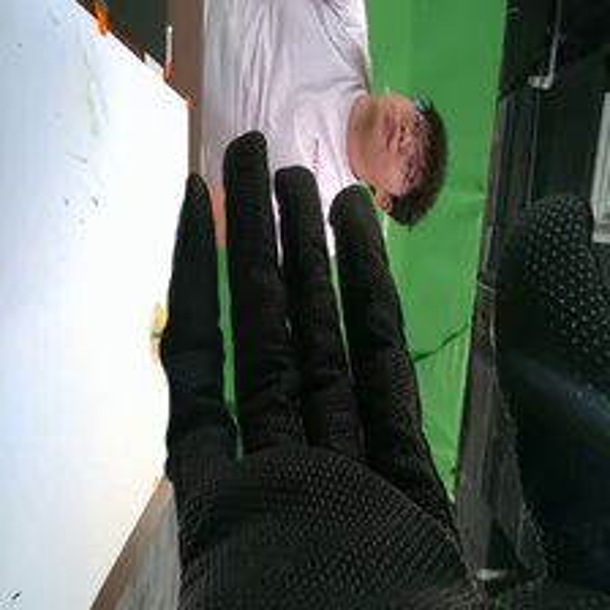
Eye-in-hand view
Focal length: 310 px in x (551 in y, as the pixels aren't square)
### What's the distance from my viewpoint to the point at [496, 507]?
2.33 m

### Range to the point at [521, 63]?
2.26 m

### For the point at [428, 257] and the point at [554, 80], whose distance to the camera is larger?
The point at [554, 80]

